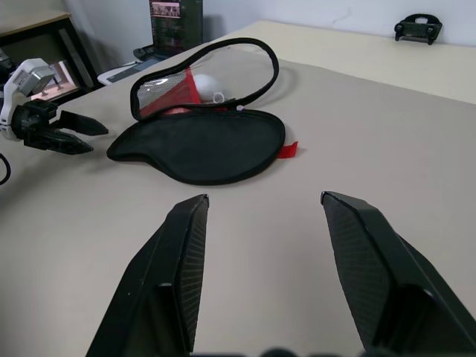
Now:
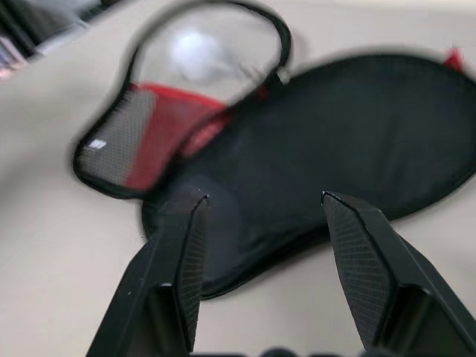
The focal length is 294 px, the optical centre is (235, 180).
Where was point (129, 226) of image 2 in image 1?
hidden
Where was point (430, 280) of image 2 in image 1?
on the gripper
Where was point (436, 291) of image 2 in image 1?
on the gripper
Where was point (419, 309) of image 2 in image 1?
on the gripper
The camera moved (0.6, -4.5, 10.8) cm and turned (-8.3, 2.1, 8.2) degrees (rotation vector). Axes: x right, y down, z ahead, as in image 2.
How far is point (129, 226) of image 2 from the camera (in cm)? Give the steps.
Match in image 1: hidden, so can't triangulate
Depth by eye ≈ 23.6 cm
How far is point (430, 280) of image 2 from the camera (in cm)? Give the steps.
Match in image 1: it moves with the camera, so can't triangulate
Depth by eye ≈ 6.1 cm
